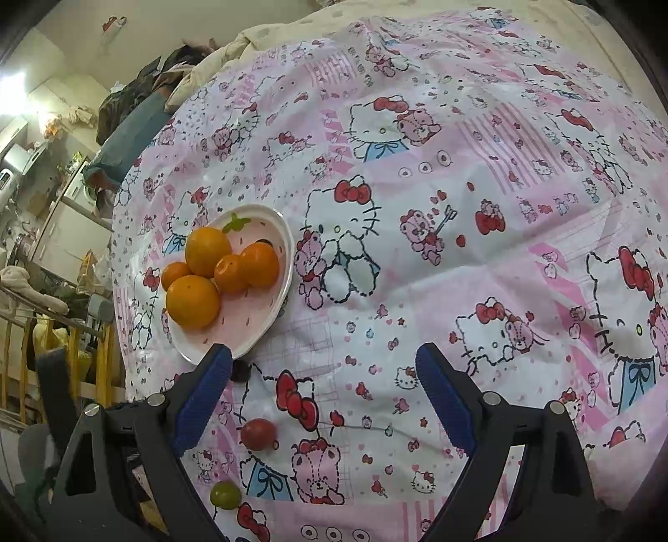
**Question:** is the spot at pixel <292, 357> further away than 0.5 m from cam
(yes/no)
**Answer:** No.

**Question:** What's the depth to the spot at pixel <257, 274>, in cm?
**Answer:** Roughly 24.5 cm.

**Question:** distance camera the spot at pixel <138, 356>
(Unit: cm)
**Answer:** That's 29.4 cm.

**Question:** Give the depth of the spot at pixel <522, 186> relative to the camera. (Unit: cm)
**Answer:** Depth: 17.1 cm.

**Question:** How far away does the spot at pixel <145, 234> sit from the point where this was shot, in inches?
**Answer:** The camera is 16.0 in from the spot at pixel <145, 234>.

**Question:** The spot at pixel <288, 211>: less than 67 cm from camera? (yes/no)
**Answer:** Yes.

